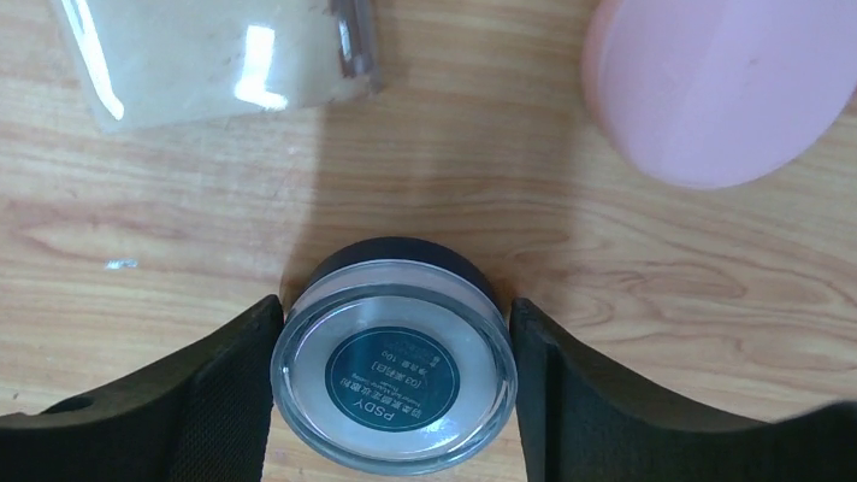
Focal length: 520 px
Query: If a zoomed-in crop is centered on the compact and I want it on the pink disc instead, which way do I slide the crop, left or right?
Result: right
Query: Suppose a straight sweep across the picture passes the compact and then the pink disc. Does it end on the left or right side?
Result: right
Query: Measuring distance in pixels from the image's bottom edge, which of the compact or the pink disc is closer?
Result: the compact
Query: If you crop this photo a little at a time from the top edge, which of the compact or the pink disc gets cut off first?
Result: the pink disc
